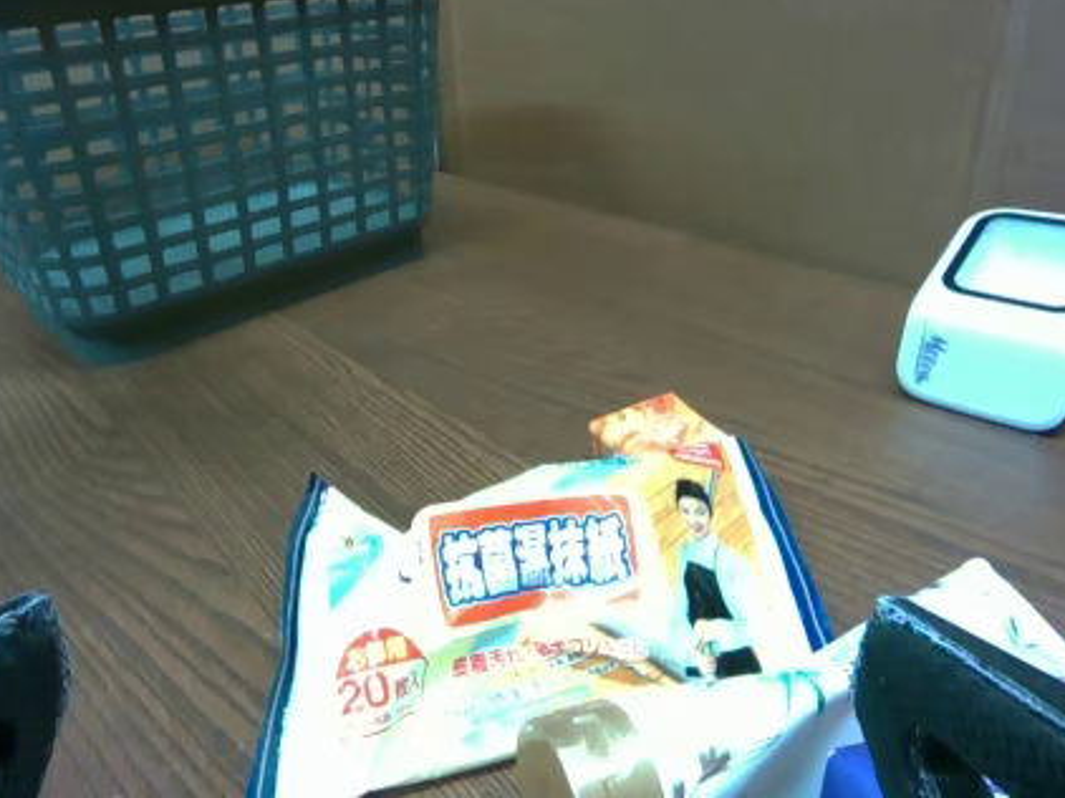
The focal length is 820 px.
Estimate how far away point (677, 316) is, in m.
0.62
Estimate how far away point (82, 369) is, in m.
0.61
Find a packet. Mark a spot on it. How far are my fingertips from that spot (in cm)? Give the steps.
Where the fingertips would meet: at (455, 640), depth ≈ 9.5 cm
Packet: at (483, 619), depth ≈ 30.4 cm
Ahead = object depth - fingertip depth = 30.4 - 9.5 = 20.9 cm
Right of the fingertips ≈ 1.0 cm
Down from the fingertips ≈ 6.9 cm
Distance = √(ahead² + right² + down²) = √(20.9² + 1.0² + 6.9²) = 22.0 cm
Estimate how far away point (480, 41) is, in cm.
98.9
